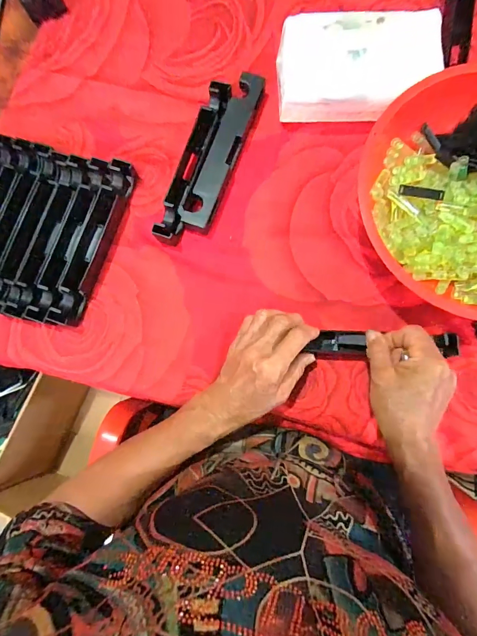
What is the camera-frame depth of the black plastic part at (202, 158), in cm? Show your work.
Edge pixels: (244, 72), (174, 245)
Physical span across the line of sight ≈ 21.6 cm
Span in pixels = √((244 − 174)² + (245 − 72)²) = 187 px
Focal length ≈ 350 px
Distance = focal length × physical span ÷ span in pixels = 350 × 21.6 ÷ 187 = 40.4 cm
